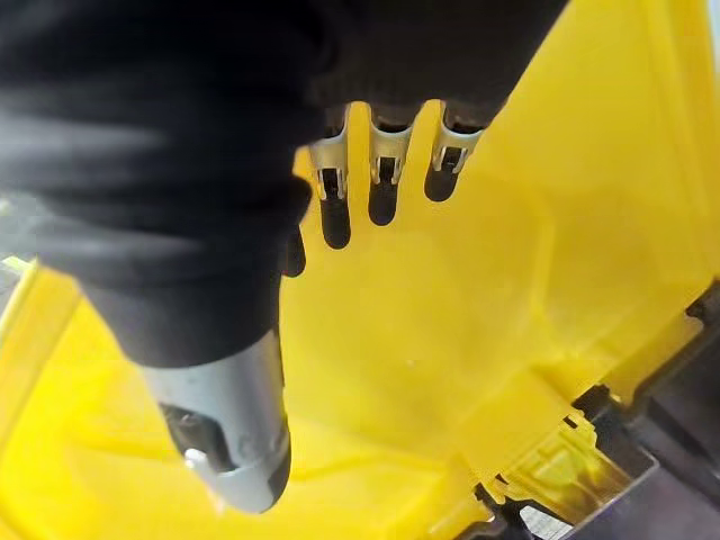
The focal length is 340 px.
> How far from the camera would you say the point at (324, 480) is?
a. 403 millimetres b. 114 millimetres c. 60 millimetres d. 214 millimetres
d.
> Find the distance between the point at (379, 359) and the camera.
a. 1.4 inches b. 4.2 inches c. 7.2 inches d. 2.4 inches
c.
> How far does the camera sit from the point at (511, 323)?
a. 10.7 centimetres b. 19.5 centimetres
b.
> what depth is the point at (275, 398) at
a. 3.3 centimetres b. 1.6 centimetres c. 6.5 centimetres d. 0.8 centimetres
c.
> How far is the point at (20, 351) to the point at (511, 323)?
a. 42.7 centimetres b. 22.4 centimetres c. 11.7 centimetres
b.
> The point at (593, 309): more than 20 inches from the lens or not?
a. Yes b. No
b.
